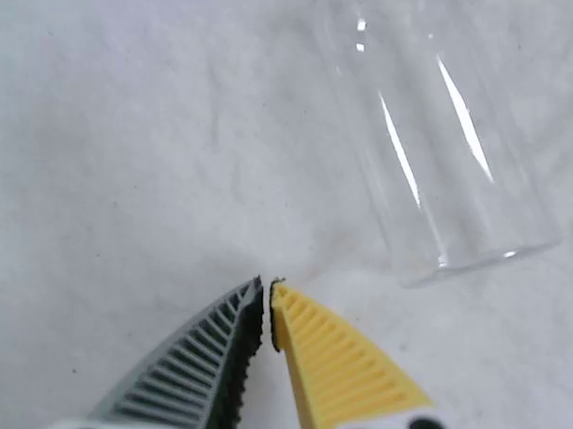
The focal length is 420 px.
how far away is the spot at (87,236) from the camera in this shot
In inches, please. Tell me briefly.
From the lens, the spot at (87,236) is about 6.0 in away.
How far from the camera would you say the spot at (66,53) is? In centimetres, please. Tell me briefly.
From the viewpoint of this photo, the spot at (66,53) is 16.0 cm away.
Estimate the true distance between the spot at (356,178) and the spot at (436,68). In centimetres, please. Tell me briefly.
A string stretched from the spot at (356,178) to the spot at (436,68) would measure 4.4 cm.
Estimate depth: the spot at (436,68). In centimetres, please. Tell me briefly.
The spot at (436,68) lies at roughly 13.8 cm from the camera.
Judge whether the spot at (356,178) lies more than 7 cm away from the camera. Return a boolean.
true
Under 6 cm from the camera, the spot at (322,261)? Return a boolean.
false
